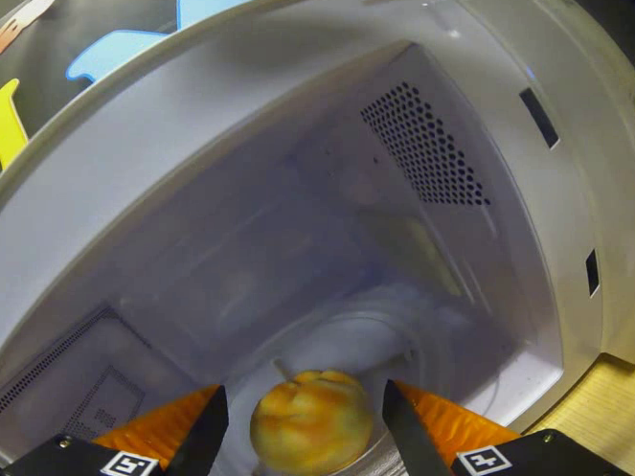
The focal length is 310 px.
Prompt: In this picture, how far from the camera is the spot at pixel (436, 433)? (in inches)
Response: 3.2 inches

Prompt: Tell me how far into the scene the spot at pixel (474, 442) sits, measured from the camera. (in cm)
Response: 7.2 centimetres

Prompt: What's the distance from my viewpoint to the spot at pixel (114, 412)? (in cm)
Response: 18.0 centimetres

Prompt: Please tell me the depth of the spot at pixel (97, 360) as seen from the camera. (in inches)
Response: 8.0 inches

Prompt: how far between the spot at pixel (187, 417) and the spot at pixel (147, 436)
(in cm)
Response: 2.2 centimetres

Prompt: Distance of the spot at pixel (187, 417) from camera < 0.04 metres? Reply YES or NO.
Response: NO

